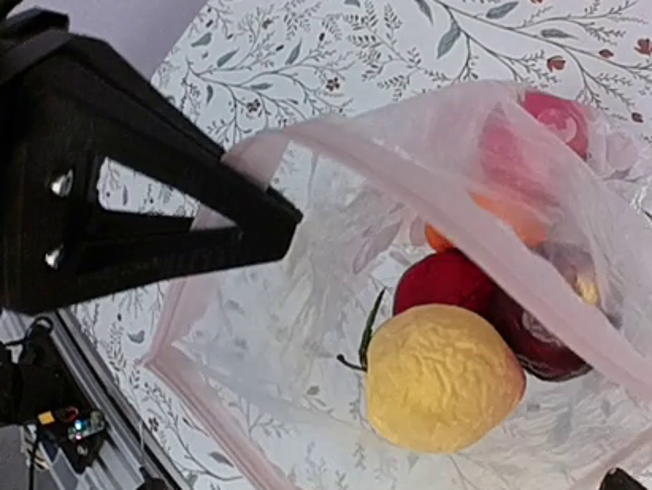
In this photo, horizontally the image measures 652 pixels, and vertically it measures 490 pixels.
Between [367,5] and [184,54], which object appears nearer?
[367,5]

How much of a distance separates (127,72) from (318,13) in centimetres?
43.4

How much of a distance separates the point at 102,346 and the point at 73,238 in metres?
0.468

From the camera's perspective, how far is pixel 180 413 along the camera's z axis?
474 millimetres

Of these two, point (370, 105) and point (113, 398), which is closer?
point (370, 105)

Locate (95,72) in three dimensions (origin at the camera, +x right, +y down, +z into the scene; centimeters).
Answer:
(-6.1, -4.4, 12.8)

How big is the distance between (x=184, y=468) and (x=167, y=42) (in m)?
0.521

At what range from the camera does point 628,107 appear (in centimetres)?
34.4

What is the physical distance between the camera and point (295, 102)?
50.2 centimetres

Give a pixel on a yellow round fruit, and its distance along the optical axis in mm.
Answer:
(441, 375), 229 mm

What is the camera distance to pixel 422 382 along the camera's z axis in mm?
229

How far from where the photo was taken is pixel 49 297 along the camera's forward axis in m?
0.131

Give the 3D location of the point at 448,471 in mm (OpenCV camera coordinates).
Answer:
(82, 157, 345)

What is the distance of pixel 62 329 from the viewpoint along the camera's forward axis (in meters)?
0.591

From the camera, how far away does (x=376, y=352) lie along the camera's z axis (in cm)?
24.6

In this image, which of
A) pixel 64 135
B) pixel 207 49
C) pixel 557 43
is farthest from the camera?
pixel 207 49

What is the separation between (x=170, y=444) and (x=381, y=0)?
467 millimetres

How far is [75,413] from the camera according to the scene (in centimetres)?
51.9
